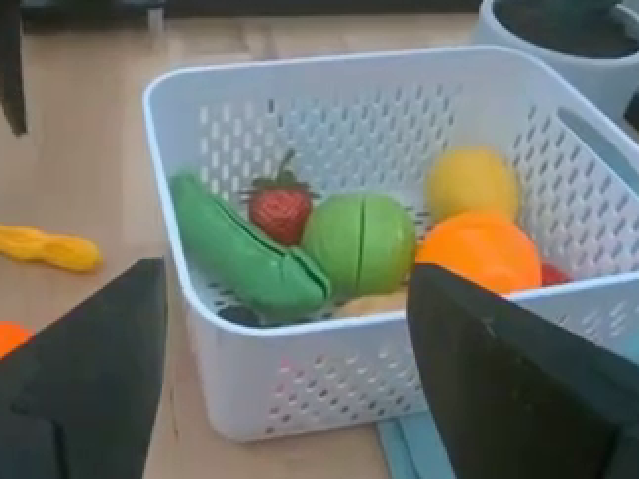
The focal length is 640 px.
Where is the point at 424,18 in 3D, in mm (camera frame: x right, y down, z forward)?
(85, -184, 542)

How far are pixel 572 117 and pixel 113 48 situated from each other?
0.31 m

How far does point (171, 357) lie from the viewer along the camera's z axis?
27.7 centimetres

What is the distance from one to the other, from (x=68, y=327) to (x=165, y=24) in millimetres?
460

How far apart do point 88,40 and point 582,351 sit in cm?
45.9

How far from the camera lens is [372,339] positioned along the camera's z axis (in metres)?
0.21

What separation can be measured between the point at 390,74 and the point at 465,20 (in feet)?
0.88

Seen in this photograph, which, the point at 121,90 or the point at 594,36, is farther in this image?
the point at 121,90

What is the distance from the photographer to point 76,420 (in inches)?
2.56

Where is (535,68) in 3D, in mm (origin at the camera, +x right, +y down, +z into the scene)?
(103, -83, 325)

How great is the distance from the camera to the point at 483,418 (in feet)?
0.29

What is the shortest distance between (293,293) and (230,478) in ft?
0.25

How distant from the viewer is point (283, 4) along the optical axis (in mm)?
514

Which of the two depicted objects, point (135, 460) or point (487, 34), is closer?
point (135, 460)

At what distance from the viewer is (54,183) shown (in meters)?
0.34

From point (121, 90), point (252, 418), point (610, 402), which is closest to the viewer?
point (610, 402)

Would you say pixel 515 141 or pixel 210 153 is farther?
pixel 515 141

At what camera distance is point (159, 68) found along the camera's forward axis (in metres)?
0.44

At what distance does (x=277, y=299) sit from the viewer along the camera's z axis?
10.90 inches

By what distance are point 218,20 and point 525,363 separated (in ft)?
1.56

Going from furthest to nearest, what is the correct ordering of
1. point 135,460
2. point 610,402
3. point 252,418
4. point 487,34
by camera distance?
point 487,34 > point 252,418 > point 135,460 > point 610,402

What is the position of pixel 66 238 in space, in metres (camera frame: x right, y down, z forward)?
(-0.124, 0.000, 0.301)

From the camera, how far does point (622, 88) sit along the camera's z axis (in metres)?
0.38
